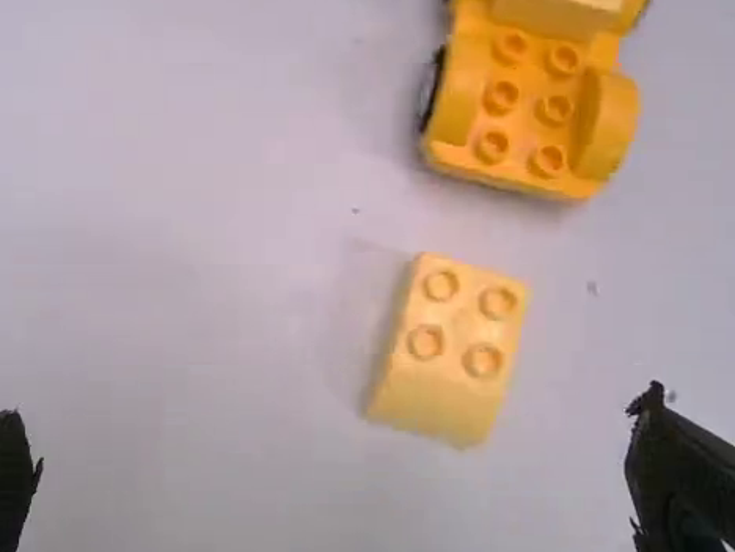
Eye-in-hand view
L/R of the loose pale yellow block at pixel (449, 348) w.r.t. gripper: right
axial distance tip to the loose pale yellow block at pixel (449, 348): 0.062 m
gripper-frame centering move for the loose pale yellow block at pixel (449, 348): right 0.032 m; down 0.030 m
